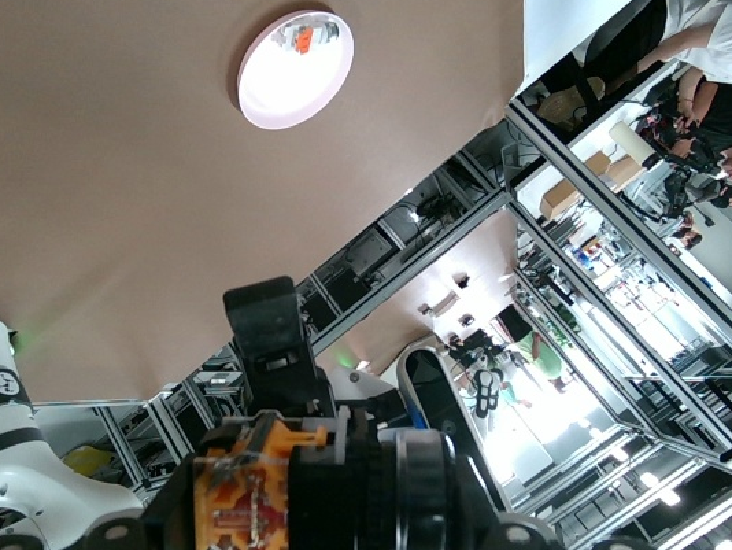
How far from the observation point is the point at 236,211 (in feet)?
3.043

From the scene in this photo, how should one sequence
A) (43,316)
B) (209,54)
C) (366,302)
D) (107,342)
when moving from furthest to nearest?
(366,302) → (107,342) → (43,316) → (209,54)

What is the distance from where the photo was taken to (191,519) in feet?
0.436

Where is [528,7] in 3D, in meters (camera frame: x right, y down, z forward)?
(0.300, -0.495, 0.997)

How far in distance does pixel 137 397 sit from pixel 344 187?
0.723m

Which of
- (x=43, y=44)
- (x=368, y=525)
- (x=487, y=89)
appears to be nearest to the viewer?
(x=368, y=525)

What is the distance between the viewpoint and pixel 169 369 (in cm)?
126.6

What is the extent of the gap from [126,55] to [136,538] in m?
0.590

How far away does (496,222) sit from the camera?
2012 mm

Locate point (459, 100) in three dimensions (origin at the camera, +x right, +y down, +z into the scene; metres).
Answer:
(0.192, -0.356, 1.100)

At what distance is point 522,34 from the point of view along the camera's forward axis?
3.429 ft

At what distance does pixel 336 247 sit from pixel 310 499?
1179 mm

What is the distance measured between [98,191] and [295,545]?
0.688 metres

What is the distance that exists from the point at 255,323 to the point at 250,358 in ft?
0.070

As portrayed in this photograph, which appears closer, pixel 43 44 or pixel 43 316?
pixel 43 44

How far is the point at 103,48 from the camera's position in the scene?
55.2 centimetres

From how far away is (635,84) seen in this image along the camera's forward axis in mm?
1942

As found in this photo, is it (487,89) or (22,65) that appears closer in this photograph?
(22,65)

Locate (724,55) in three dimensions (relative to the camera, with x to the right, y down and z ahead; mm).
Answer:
(1290, -789, 1938)

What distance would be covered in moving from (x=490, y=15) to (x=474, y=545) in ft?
3.201

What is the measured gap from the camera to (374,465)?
0.431 feet

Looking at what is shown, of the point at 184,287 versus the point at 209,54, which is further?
the point at 184,287

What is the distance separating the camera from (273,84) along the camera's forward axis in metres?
0.719
